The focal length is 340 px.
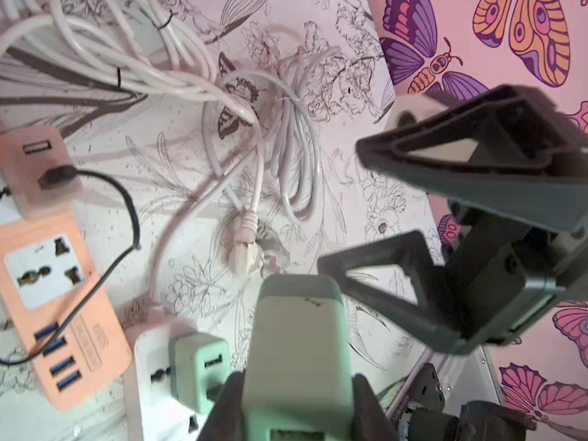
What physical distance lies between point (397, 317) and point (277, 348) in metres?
0.111

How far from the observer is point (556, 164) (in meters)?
0.118

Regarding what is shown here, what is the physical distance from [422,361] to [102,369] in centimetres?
46.5

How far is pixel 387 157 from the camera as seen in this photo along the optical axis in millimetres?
126

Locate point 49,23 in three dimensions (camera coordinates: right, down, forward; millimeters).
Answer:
(-176, -134, 243)

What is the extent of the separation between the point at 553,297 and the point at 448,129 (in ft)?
0.271

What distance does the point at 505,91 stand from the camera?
0.143m

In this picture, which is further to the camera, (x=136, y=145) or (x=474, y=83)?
(x=474, y=83)

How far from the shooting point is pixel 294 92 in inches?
14.85

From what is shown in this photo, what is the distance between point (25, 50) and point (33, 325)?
0.181 meters

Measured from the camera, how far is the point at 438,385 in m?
0.545

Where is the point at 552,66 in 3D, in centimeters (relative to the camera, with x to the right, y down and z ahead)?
(37.7, -21.1, 48.3)

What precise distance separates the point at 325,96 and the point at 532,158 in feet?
1.244

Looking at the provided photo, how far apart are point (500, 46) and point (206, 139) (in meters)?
0.480

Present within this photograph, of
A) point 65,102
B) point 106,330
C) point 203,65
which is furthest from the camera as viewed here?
point 203,65

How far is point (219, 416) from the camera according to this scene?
0.081m

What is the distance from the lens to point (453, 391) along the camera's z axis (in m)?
0.593

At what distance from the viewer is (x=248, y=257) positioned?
0.316 metres

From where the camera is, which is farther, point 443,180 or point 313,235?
point 313,235

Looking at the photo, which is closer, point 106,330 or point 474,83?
point 106,330

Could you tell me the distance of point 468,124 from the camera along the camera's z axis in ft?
0.468

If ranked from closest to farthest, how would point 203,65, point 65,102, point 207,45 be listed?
1. point 65,102
2. point 203,65
3. point 207,45

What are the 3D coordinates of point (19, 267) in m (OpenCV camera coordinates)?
(-0.161, 0.025, 0.207)
